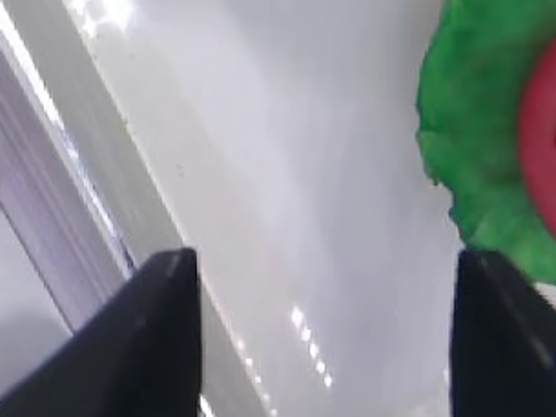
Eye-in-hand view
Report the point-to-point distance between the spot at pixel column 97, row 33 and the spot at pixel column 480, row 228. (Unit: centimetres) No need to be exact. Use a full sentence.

The real-world distance between the spot at pixel column 97, row 33 and the spot at pixel column 480, row 228 is approximately 12 cm.

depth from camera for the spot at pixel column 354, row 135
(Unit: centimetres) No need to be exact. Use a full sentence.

Looking through the camera, the spot at pixel column 354, row 135 is about 26 cm away.

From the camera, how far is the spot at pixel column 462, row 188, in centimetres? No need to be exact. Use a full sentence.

The estimated depth of the spot at pixel column 462, row 188 from the camera is 25 cm.

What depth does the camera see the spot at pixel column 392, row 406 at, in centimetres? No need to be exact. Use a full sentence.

Seen from the camera, the spot at pixel column 392, row 406 lies at a depth of 30 cm.

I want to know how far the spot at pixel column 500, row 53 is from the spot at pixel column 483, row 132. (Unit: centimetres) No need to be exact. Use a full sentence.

Measured point to point, the spot at pixel column 500, row 53 and the spot at pixel column 483, row 132 are 2 cm apart.

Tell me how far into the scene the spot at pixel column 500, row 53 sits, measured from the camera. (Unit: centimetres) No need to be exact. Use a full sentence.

Measured from the camera, the spot at pixel column 500, row 53 is 23 cm away.

